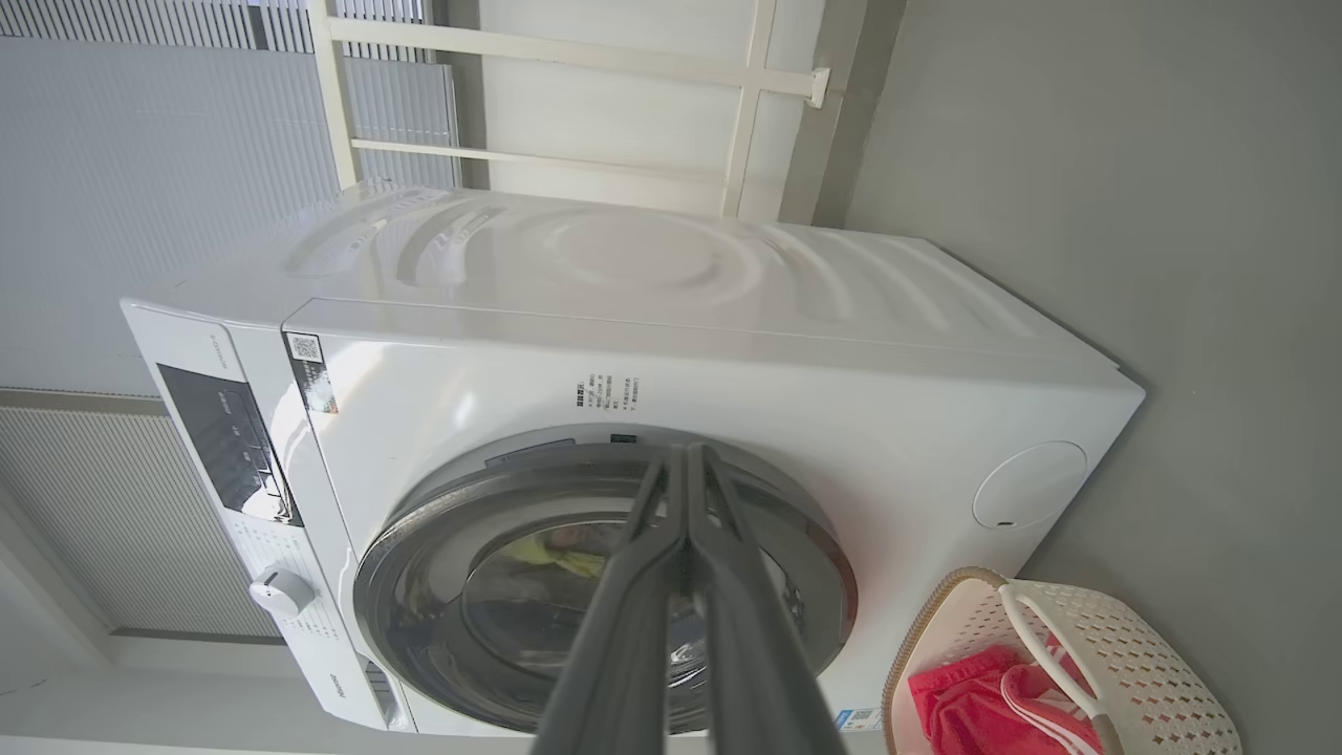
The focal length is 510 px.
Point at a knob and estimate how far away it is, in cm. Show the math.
Position in the image: (281, 594)
Endpoints: (261, 573), (299, 611)
Size in pixels = sqrt((299 - 261)**2 + (611 - 573)**2) = 54 px
Actual size ~ 5.1 cm
Distance from the camera = focal length * actual size / size in pixels = 510 * 5.1 / 54 = 48.2 cm
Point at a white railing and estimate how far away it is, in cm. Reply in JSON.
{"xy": [752, 77], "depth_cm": 92.0}
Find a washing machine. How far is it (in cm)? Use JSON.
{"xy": [440, 358], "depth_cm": 34.8}
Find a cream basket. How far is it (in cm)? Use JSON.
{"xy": [1157, 716], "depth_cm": 31.1}
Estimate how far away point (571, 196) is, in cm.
105.5
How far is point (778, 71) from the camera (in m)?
0.932
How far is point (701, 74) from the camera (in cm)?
91.5
